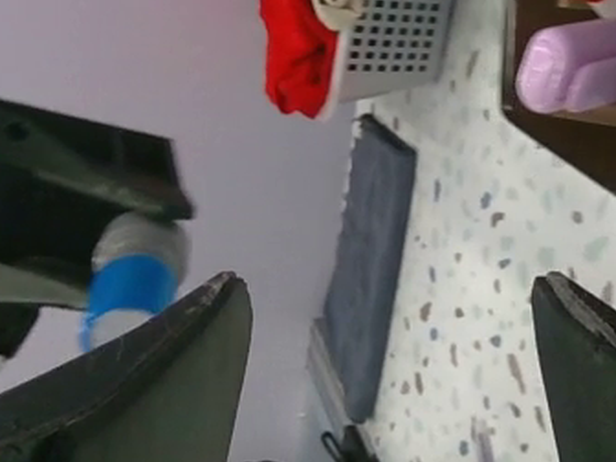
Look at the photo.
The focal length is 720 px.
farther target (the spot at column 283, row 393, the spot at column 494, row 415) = spot at column 283, row 393
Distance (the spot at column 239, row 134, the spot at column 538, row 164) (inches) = 18.1
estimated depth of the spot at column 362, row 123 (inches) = 30.6
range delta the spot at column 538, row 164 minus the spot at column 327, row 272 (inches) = -19.7
